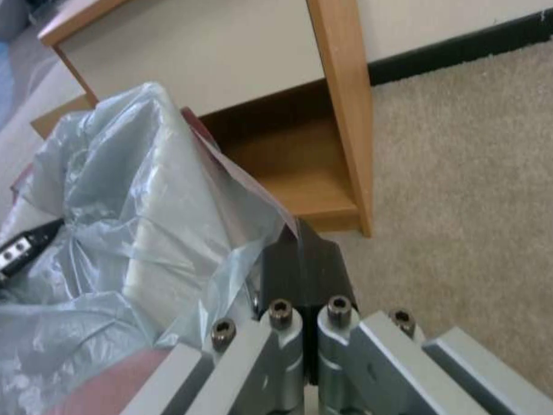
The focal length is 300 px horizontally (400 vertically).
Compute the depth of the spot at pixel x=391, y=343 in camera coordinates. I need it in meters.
~0.074 m

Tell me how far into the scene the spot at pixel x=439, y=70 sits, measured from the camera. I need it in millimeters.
~734 mm

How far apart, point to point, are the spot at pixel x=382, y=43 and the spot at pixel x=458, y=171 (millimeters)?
~321 mm

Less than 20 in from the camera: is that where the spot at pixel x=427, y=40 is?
no

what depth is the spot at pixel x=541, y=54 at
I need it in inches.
~25.4 in

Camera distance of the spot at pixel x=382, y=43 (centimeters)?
~75.3 cm

